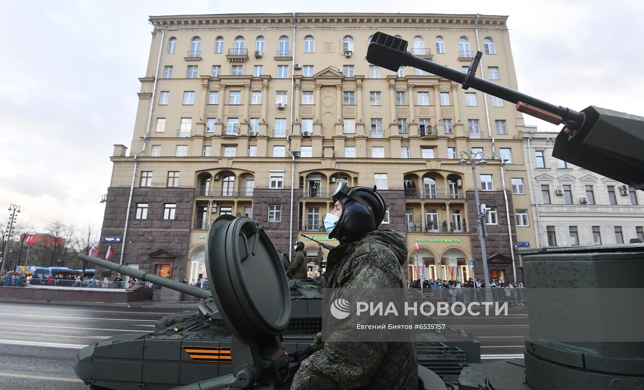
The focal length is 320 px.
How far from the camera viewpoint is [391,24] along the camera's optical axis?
3238 centimetres

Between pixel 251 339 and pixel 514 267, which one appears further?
pixel 514 267

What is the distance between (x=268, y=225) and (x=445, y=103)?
65.5ft

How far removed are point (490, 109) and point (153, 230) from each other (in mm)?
31785

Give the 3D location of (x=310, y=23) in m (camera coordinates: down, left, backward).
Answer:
(-17.35, 1.14, -32.34)

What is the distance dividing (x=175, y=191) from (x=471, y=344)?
2644 centimetres

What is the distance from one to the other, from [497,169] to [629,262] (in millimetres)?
29051

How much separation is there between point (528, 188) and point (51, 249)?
6919 centimetres

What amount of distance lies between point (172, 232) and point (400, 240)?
27643 mm

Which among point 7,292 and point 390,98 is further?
point 390,98

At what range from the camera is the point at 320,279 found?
713cm

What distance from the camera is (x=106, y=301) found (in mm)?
20109

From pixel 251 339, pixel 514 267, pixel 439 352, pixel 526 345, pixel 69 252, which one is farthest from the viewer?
pixel 69 252

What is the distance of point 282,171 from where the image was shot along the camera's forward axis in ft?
90.7

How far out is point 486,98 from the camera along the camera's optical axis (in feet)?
98.7

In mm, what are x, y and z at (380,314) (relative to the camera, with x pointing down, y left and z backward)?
(544, -265, -1454)

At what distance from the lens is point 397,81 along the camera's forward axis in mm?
30516

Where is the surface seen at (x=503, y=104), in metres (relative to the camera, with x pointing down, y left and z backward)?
(-8.55, -17.04, -30.05)

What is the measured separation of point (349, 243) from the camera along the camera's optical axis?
207 cm

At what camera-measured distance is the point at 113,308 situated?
1744 centimetres

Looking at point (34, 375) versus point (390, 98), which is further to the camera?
point (390, 98)

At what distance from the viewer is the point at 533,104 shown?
9.31 ft

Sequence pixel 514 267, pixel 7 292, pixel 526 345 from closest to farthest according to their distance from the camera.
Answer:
pixel 526 345
pixel 7 292
pixel 514 267
